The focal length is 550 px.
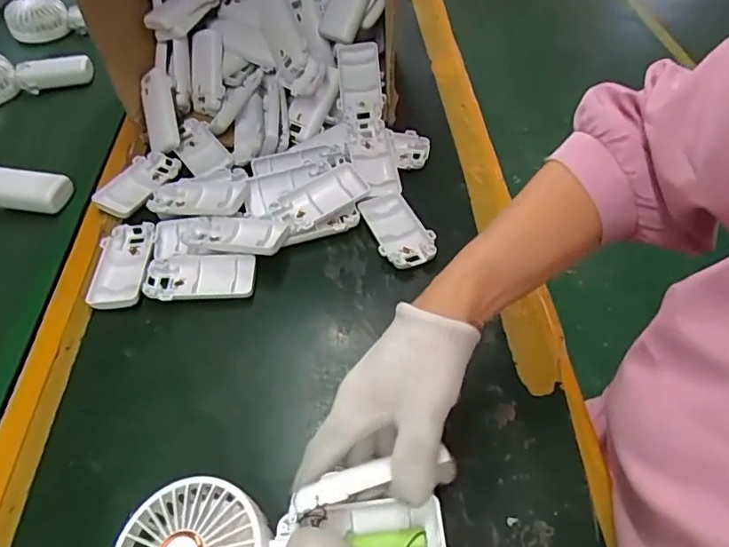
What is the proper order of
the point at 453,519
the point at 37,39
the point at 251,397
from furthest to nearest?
1. the point at 37,39
2. the point at 251,397
3. the point at 453,519

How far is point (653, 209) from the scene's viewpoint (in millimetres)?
357

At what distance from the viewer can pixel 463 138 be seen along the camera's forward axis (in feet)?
2.009

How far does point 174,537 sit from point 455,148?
1.514 ft

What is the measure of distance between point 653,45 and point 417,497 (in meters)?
2.749

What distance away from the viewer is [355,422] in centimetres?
31.6

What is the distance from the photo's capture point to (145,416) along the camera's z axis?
0.406 m

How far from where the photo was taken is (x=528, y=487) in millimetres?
363

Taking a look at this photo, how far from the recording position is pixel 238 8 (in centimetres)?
65.8

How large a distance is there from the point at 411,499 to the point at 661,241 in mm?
247

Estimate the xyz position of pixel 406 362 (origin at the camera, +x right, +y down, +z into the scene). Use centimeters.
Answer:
(2.4, 5.1, 31.0)

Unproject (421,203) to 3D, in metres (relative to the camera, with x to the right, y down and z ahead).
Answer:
(0.056, -0.069, 0.537)

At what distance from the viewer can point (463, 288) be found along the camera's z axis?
0.327 metres

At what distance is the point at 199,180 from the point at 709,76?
0.439 meters

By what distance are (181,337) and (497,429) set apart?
262 millimetres

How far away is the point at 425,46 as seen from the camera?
2.480 ft

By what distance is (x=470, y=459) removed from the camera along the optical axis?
0.376 m

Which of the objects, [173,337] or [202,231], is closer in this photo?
[173,337]

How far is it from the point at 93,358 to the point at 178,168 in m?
0.229

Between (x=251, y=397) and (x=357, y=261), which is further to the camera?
(x=357, y=261)

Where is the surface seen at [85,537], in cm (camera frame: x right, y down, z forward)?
(-17.8, 16.9, 34.8)

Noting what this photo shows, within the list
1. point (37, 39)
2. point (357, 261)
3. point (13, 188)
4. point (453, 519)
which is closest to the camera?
point (453, 519)
